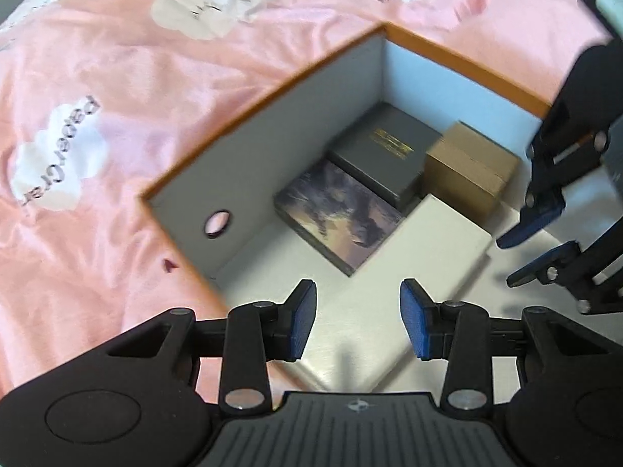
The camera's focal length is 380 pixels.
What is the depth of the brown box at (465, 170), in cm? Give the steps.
Real span ≈ 5.7 cm
Edge pixels: (430, 148), (503, 194)
Span in the image = √((503 - 430)² + (194 - 148)²) = 86 px
Distance = focal length × real span / span in the image = 380 × 5.7 / 86 = 25.2 cm
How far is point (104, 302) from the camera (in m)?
0.23
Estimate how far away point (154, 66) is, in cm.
31.6
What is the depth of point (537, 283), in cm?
23.5
